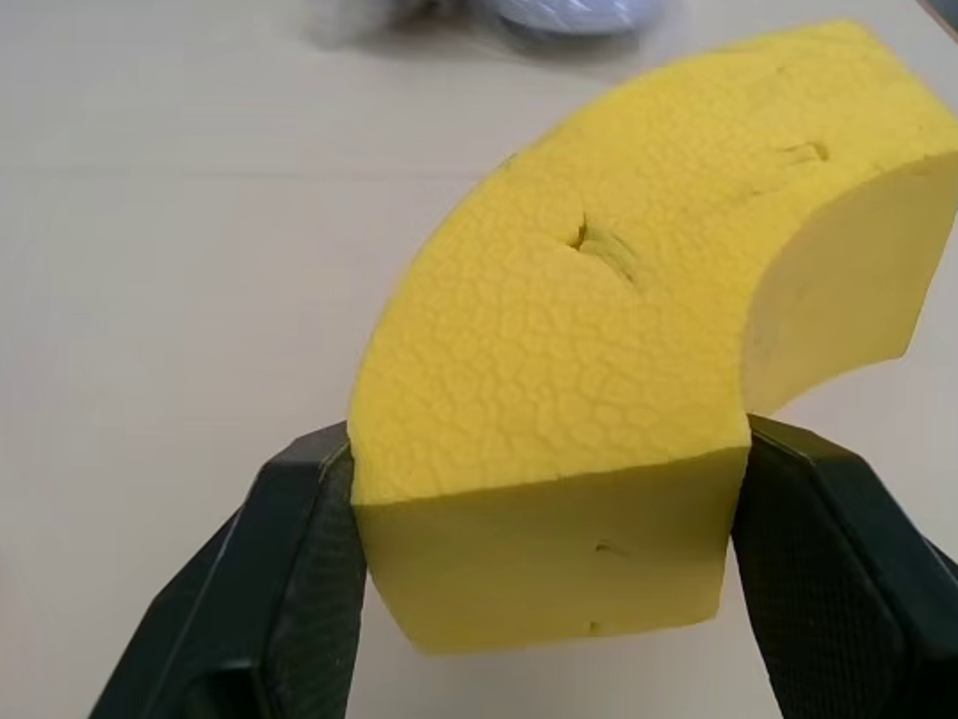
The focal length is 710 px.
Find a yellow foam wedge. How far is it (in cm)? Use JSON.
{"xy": [716, 242], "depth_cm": 8.9}
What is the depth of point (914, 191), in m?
0.099
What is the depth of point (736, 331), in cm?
8.3
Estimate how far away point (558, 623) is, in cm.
10.0
